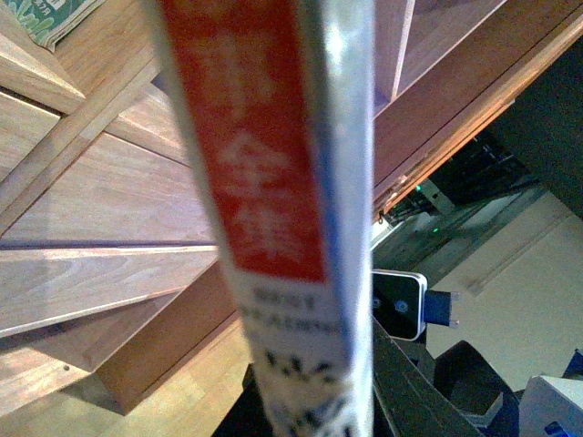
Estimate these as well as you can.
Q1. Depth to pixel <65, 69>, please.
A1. Somewhere near 24.8 cm.

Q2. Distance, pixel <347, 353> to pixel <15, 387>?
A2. ~90.0 cm

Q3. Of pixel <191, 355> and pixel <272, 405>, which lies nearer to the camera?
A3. Pixel <272, 405>, I think.

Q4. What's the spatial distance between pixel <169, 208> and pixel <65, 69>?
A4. Somewhere around 22.7 cm.

